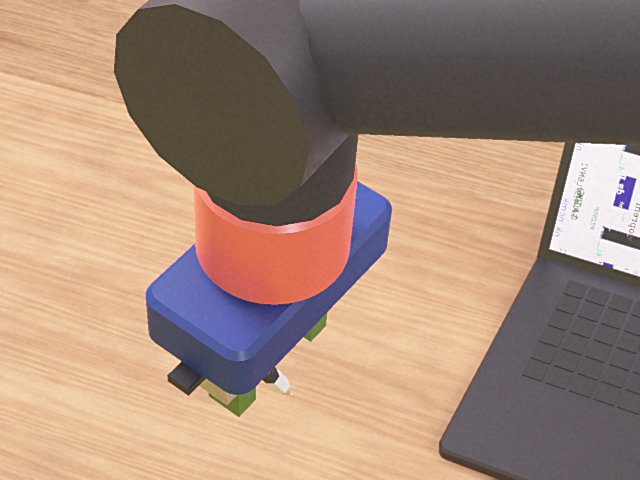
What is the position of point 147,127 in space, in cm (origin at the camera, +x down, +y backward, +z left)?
(-4.3, -52.1, 6.6)

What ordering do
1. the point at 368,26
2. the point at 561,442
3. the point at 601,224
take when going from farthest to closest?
1. the point at 601,224
2. the point at 561,442
3. the point at 368,26

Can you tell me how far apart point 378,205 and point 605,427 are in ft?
1.448

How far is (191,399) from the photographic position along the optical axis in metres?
1.055

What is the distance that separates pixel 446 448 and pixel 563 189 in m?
0.250

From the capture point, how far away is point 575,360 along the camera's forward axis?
1053 millimetres

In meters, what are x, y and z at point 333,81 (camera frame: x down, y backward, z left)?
(-0.055, -0.472, -0.005)

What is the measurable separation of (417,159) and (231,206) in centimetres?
190.1

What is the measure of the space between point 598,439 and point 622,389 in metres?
0.053

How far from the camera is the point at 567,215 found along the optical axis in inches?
44.01

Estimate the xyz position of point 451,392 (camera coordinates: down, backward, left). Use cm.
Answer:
(11.8, -105.1, -10.2)

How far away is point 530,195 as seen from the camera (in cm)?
236.1

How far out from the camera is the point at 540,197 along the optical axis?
2357mm

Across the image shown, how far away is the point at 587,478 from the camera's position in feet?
3.200

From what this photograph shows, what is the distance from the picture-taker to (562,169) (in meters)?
1.111

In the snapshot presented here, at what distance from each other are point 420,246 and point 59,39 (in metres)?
1.733

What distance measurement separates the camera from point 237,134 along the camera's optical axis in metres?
0.493

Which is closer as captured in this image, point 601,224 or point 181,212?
point 601,224

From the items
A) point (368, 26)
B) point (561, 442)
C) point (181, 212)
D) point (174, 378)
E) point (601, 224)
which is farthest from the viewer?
point (181, 212)

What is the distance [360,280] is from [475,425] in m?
0.184

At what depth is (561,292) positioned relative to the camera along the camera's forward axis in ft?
3.631

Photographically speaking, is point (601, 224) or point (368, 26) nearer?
point (368, 26)
